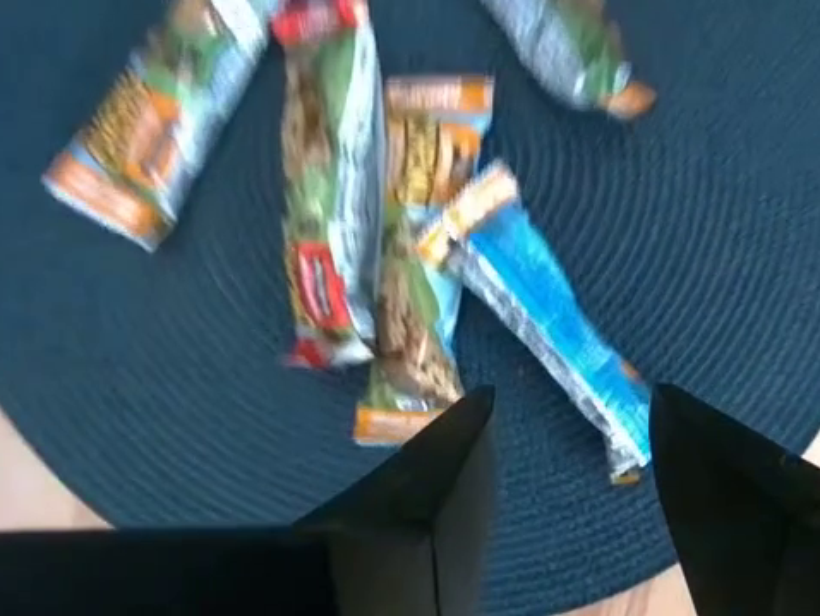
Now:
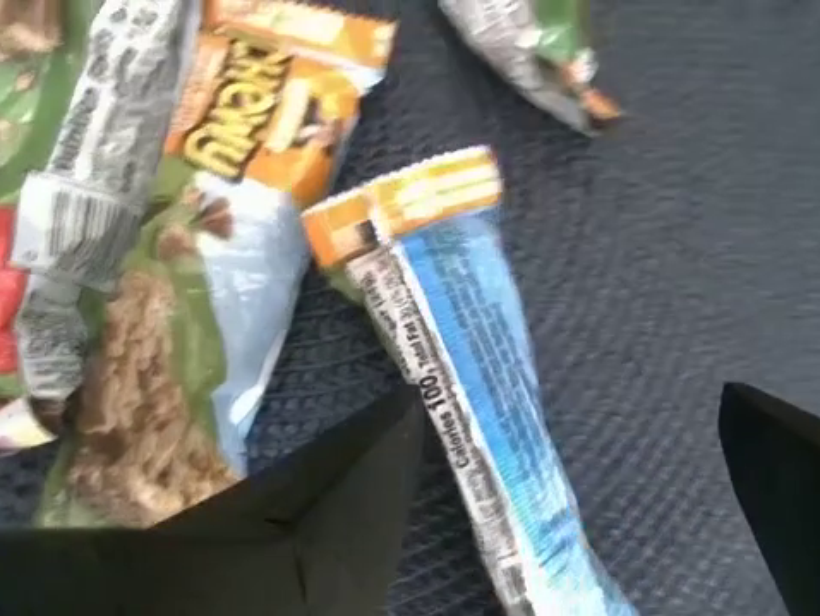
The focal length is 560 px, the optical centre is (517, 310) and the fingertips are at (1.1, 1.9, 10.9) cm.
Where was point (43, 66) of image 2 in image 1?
[327, 167]
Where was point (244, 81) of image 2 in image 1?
[417, 147]
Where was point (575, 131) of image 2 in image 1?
[621, 125]
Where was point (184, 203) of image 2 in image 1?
[403, 226]
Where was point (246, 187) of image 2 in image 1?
[431, 211]
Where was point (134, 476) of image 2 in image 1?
[411, 368]
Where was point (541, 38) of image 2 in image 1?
[586, 79]
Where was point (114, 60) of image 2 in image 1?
[351, 153]
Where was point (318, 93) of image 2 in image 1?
[457, 142]
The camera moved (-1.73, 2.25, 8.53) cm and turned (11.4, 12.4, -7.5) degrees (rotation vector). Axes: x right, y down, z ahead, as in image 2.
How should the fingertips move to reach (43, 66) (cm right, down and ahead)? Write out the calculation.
Same point in image 1: (327, 167)
Lens distortion: small
With the camera's turn undone = (327, 167) rotated by (-11.4, -12.4, 7.5) degrees = (204, 240)
Shift in y = 240 - 66 = 174 px
Pixels from centre = 240 - 310 = -70 px
Depth = (focal length * move down - pixels from centre * move ahead) / shift = (560 * 2.25 - (-70) * 8.53) / 174 = (1260 - (-597.1)) / 174 = 1857.1 / 174 = 10.7 cm
Right of the camera = (x - centre x) * depth / focal length = (43 - 517) * 10.7 / 560 = -9.1 cm
Down from the camera = (y - centre y) * depth / focal length = (66 - 310) * 10.7 / 560 = -4.7 cm
Offset = (right, down, depth) - fingertips = (-9.1, -4.7, 10.7) - (1.1, 1.9, 10.9) = (-10.2, -6.6, -0.2) cm
Would the fingertips close on that exact spot? no
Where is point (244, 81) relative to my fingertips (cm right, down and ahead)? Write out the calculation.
Same point in image 1: (417, 147)
Lens distortion: small
With the camera's turn undone = (417, 147) rotated by (-11.4, -12.4, 7.5) degrees = (308, 237)
Shift in y = 237 - 81 = 156 px
Pixels from centre = 237 - 310 = -73 px
Depth = (focal length * move down - pixels from centre * move ahead) / shift = (560 * 2.25 - (-73) * 8.53) / 156 = (1260 - (-622.69)) / 156 = 1882.69 / 156 = 12.1 cm
Right of the camera = (x - centre x) * depth / focal length = (244 - 517) * 12.1 / 560 = -5.9 cm
Down from the camera = (y - centre y) * depth / focal length = (81 - 310) * 12.1 / 560 = -4.9 cm
Offset = (right, down, depth) - fingertips = (-5.9, -4.9, 12.1) - (1.1, 1.9, 10.9) = (-7.0, -6.8, 1.2) cm
Would the fingertips close on that exact spot? no
